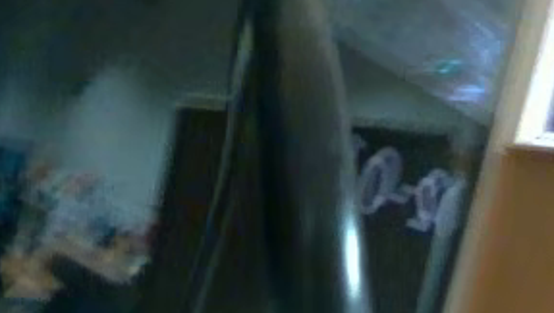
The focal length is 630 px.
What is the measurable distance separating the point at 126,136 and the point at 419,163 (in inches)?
18.13

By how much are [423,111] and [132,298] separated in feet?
1.688

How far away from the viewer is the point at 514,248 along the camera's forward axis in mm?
967

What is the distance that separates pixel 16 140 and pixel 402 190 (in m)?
0.535

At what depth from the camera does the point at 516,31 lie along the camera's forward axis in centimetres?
108.9

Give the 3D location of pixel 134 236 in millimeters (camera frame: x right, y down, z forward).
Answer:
(-155, 90, 714)

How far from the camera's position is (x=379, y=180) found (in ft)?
2.993

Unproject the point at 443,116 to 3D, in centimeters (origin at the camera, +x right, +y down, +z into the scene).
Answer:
(26.7, -6.4, 98.8)

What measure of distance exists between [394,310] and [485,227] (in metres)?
0.215

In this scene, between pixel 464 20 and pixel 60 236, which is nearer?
pixel 60 236

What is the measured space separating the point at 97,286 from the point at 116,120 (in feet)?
0.586

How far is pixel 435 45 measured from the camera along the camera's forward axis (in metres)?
0.971

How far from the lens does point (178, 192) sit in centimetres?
74.3

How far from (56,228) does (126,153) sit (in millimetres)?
107

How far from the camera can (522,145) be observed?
0.998 meters

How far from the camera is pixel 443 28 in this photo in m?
0.981

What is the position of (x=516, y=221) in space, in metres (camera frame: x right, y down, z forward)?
(0.389, 0.104, 0.975)

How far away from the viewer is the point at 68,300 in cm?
67.4

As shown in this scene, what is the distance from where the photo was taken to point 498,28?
1066 millimetres
